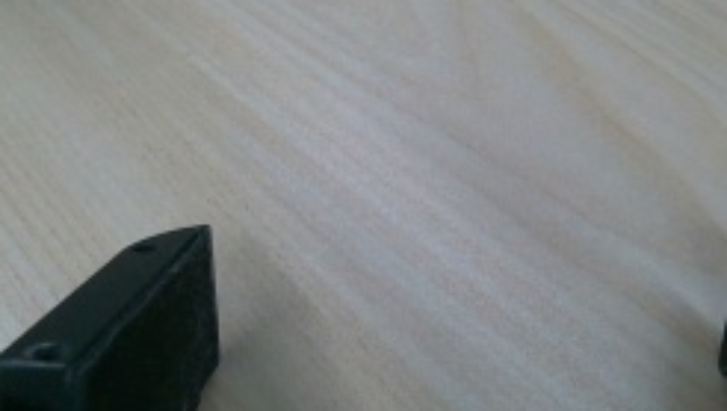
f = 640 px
the point at (x=13, y=170) distance from lens (centimetres):
12.5
less depth (the point at (x=512, y=306) vs the point at (x=716, y=51)):
point at (x=512, y=306)
the point at (x=483, y=329) depth estimate (centimetres):
10.3
the point at (x=483, y=353) or the point at (x=137, y=170) in front:
point at (x=483, y=353)
the point at (x=530, y=214) distance to camera (centimetres):
11.3
distance the point at (x=483, y=353) to the point at (x=512, y=306) (centimetres):
1.0
spatial distance the point at (x=137, y=170) to the point at (x=13, y=170) (centimetres):
2.4
Distance (the point at (x=716, y=51), the point at (x=530, y=214)) (centimetres):
5.7
